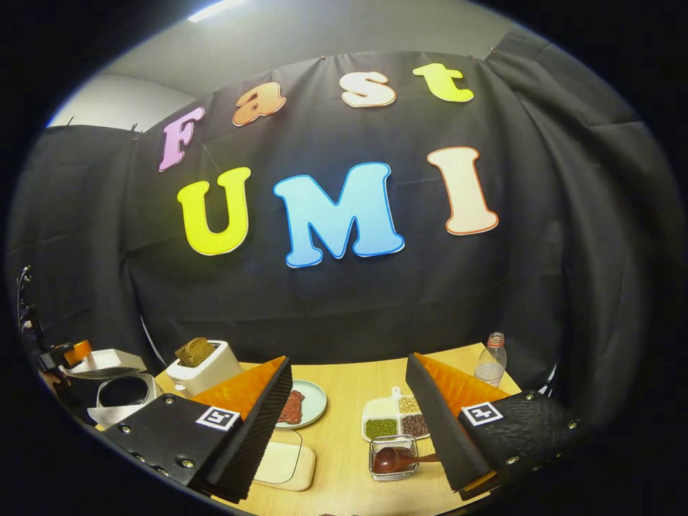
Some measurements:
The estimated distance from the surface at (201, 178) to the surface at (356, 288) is 26.3 inches.
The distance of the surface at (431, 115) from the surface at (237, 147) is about 24.9 inches.
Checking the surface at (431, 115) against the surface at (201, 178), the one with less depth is the surface at (431, 115).
